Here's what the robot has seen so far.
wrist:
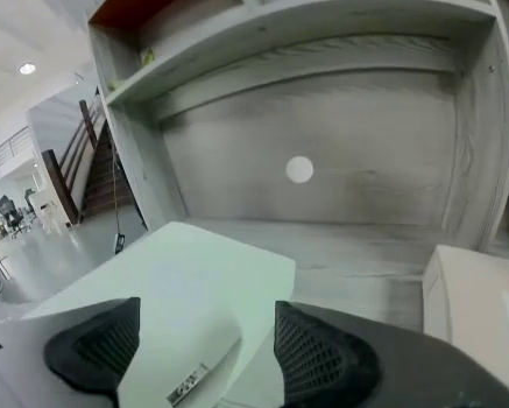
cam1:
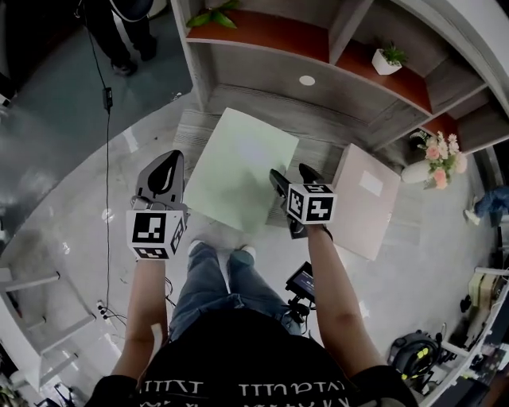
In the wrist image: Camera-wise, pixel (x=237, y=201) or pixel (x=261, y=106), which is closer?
pixel (x=261, y=106)
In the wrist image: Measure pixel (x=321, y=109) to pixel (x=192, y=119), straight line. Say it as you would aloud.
twenty-five centimetres
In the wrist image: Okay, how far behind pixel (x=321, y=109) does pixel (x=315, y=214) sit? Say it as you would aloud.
nine centimetres
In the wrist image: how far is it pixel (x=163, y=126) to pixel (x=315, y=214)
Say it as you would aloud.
forty centimetres
